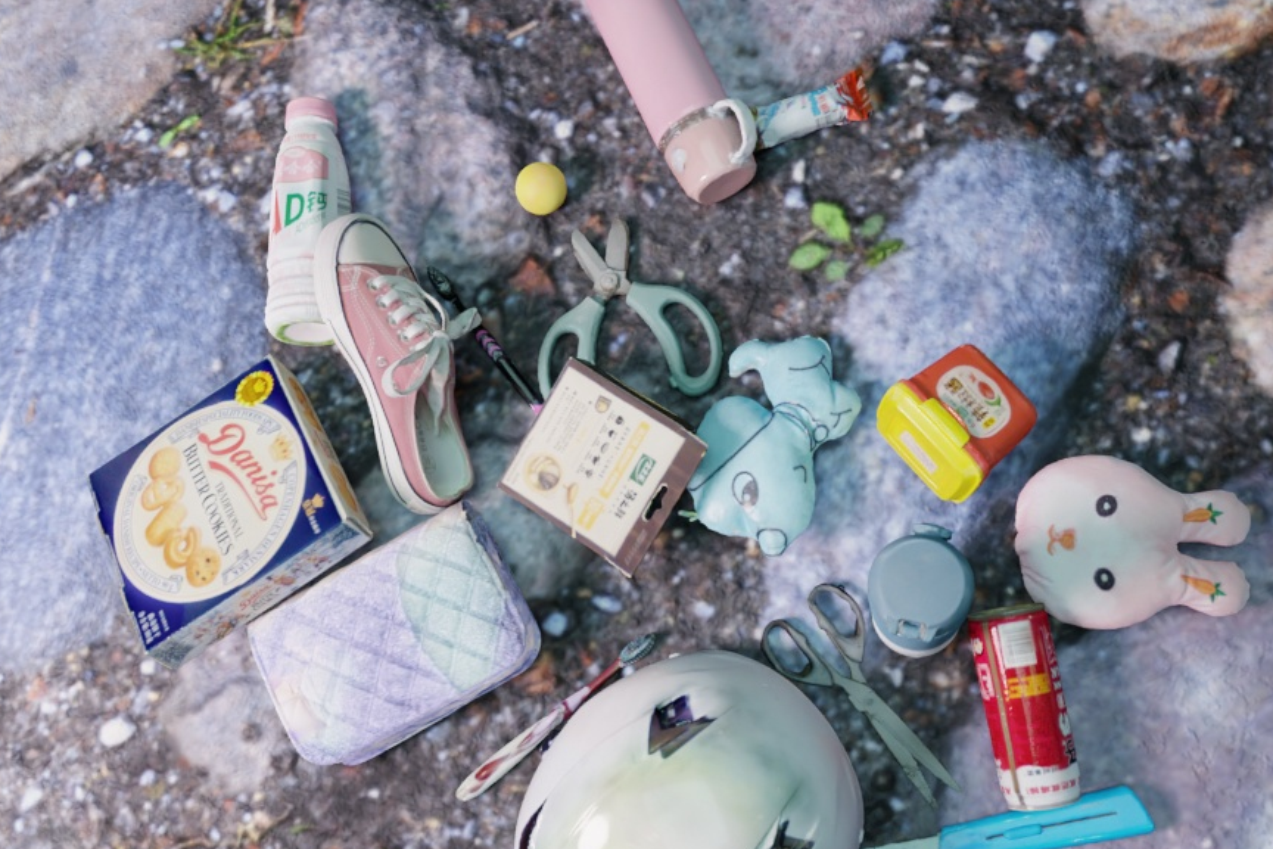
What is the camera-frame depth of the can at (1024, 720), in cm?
91.7
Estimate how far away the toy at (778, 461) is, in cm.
99.0
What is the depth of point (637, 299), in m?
1.03
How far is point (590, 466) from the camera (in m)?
0.97
